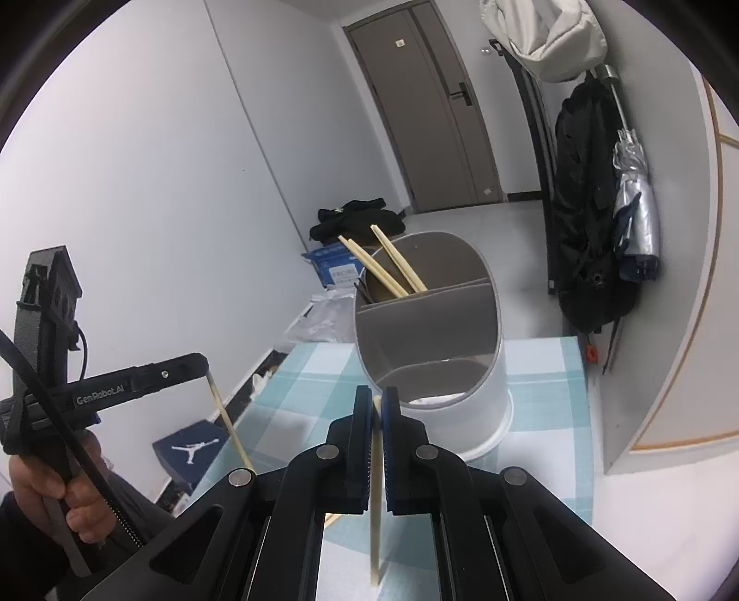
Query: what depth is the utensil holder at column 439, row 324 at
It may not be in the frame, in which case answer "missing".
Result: 0.222 metres
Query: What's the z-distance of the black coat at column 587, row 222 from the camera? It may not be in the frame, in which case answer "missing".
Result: 0.349 metres
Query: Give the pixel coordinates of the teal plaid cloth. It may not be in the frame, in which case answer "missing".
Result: column 545, row 370
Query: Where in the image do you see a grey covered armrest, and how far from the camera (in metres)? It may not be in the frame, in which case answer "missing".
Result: missing
